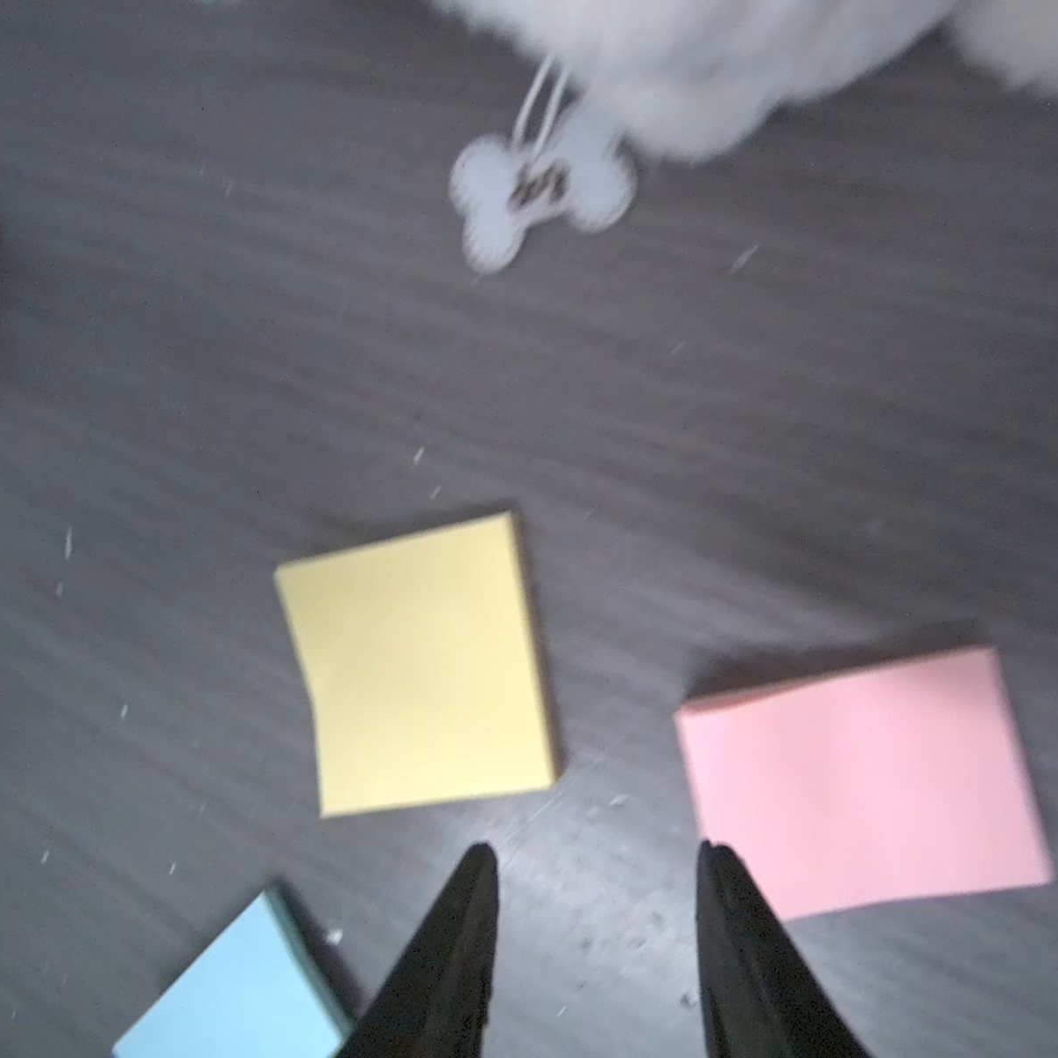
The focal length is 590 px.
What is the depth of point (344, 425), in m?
0.20
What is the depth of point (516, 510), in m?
0.18
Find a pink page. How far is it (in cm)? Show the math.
Position in the image: (860, 777)
Opposite edges: (700, 823), (1024, 762)
Size in pixels = sqrt((1024 - 700)**2 + (823 - 762)**2) = 330 px
Actual size ~ 7.5 cm
Depth = focal length * actual size / size in pixels = 590 * 7.5 / 330 = 13.4 cm
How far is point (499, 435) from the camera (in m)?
0.18
